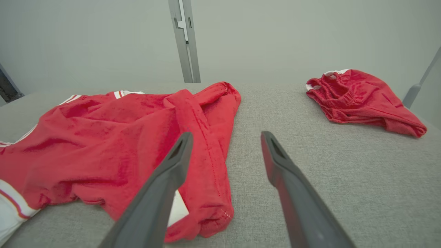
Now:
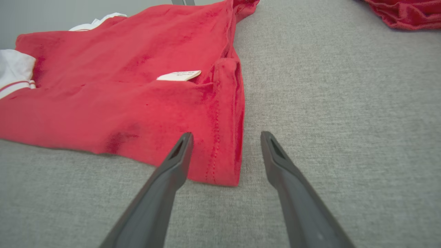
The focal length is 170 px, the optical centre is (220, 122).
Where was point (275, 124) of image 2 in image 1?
[258, 175]
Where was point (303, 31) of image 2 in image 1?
[277, 117]
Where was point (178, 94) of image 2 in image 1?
[202, 152]
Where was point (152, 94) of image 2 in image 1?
hidden
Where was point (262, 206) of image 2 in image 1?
[251, 222]
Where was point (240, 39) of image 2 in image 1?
[238, 117]
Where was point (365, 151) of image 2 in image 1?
hidden
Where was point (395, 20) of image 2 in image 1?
[331, 117]
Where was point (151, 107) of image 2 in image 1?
hidden
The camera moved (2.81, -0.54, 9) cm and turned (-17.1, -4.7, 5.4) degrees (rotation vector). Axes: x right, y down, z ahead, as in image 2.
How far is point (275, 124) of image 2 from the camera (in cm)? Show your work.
Same point in image 1: (258, 175)
Lens distortion: small
Corrected for the turn = (258, 175) rotated by (17.1, 4.7, -5.4) degrees = (273, 119)
Disparity in y = 119 - 124 = -5 px, too small to triangulate
Estimated depth ~ 12.3 cm
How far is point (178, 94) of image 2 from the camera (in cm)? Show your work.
Same point in image 1: (202, 152)
Lens distortion: small
Corrected for the turn = (202, 152) rotated by (17.1, 4.7, -5.4) degrees = (217, 102)
Disparity in x = 217 - 178 = 39 px
Pixels from centre = 217 - 220 = -3 px
Depth = (focal length * move right - pixels from centre * move ahead) / disparity = (170 * 2.81 - (-3) * 9) / 39 = (477.7 - (-27)) / 39 = 504.7 / 39 = 12.9 cm
